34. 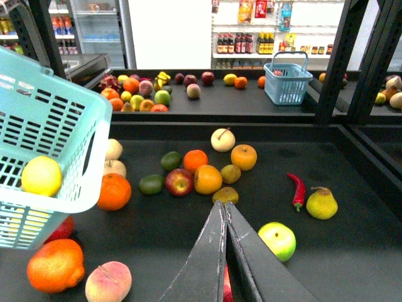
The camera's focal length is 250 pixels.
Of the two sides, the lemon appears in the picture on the left.
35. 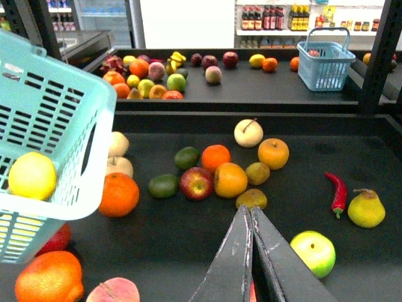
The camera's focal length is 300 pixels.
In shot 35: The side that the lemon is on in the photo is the left.
